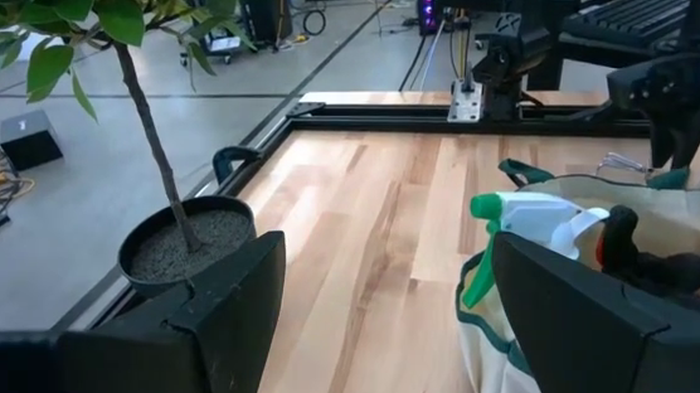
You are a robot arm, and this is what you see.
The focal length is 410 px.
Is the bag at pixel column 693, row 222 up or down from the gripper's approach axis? down
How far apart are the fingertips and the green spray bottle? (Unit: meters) 0.160 m
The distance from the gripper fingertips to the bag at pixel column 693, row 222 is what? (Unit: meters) 0.278 m
